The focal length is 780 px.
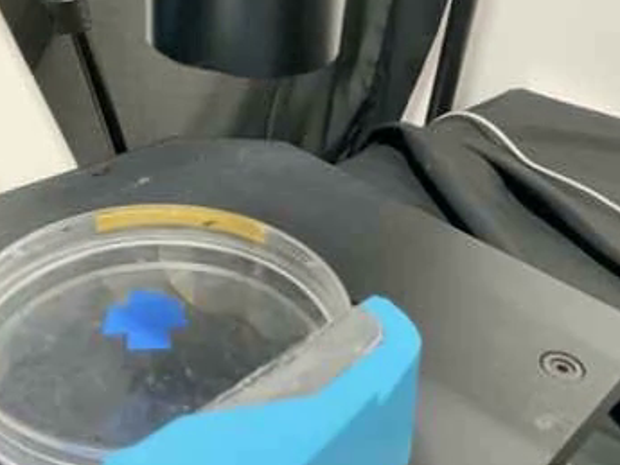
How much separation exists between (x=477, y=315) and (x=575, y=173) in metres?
0.588

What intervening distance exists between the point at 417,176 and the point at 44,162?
1.589 feet

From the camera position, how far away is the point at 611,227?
0.672 m

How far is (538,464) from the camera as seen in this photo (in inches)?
7.61

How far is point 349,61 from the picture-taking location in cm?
113.3

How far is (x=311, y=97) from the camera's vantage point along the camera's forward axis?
3.767 feet

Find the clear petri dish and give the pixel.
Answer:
(44, 377)

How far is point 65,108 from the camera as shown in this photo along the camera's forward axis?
0.984 metres

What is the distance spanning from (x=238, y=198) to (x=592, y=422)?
0.141 meters

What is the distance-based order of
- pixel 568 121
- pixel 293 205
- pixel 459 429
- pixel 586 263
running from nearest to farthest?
pixel 459 429 → pixel 293 205 → pixel 586 263 → pixel 568 121

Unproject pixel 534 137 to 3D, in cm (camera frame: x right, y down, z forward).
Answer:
(24.3, -10.3, 84.4)

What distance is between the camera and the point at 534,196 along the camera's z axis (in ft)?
2.298

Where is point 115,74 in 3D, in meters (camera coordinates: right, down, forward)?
(-0.233, -0.190, 0.950)

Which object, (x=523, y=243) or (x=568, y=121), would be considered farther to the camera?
(x=568, y=121)

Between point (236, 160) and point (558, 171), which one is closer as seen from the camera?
point (236, 160)

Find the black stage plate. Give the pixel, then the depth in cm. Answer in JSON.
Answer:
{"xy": [502, 342], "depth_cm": 23.1}

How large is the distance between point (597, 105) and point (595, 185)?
216 millimetres

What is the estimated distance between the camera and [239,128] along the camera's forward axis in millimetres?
1102

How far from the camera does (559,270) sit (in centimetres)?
61.9
